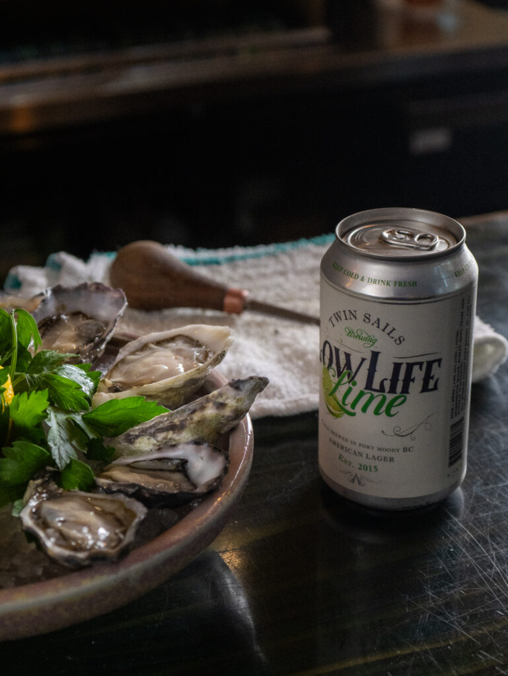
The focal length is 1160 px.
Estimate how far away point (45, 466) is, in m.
0.450
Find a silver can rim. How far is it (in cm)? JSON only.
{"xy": [405, 216], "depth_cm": 49.6}
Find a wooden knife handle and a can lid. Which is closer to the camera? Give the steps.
Wooden knife handle: at (168, 280), depth ~ 69.2 cm
Can lid: at (401, 232), depth ~ 48.5 cm
Depths: 48.5 < 69.2
Closer to the camera: can lid
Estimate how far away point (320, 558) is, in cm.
49.2
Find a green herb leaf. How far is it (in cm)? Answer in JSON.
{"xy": [121, 415], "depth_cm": 46.7}
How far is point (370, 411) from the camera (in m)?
0.475
